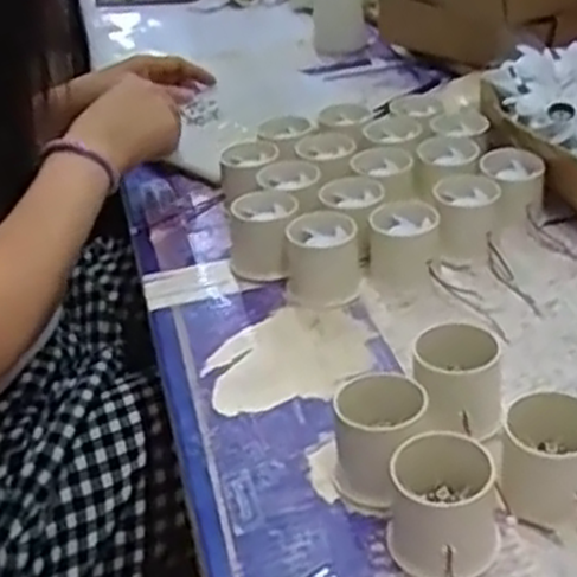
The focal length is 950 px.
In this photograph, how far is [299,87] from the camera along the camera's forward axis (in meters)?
1.055

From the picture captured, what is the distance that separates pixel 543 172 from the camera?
29.03 inches

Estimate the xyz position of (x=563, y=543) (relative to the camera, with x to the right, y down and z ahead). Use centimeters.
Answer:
(13.9, 12.9, 48.5)

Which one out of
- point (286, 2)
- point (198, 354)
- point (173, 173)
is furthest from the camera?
point (286, 2)

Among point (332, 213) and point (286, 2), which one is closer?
point (332, 213)

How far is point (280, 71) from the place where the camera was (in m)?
1.088

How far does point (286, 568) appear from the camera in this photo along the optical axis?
49.2 cm

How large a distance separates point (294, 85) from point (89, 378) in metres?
0.446

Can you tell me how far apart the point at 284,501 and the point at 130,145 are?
37.9 cm

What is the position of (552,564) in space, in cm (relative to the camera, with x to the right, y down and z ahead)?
(13.1, 13.6, 47.5)

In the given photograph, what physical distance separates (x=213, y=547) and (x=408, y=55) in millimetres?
713

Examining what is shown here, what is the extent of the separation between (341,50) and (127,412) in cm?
57.7

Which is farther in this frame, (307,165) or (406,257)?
(307,165)

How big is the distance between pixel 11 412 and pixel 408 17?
2.015 feet

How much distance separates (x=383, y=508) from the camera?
0.511 metres

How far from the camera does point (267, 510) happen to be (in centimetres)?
52.7

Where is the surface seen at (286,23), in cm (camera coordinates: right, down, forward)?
(-0.4, -37.5, 131.2)

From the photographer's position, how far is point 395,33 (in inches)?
42.12

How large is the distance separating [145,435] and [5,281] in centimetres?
17.0

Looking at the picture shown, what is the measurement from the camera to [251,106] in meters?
1.027

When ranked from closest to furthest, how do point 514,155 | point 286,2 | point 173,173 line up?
point 514,155
point 173,173
point 286,2

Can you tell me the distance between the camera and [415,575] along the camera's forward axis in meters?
0.480

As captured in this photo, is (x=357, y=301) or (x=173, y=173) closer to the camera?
(x=357, y=301)
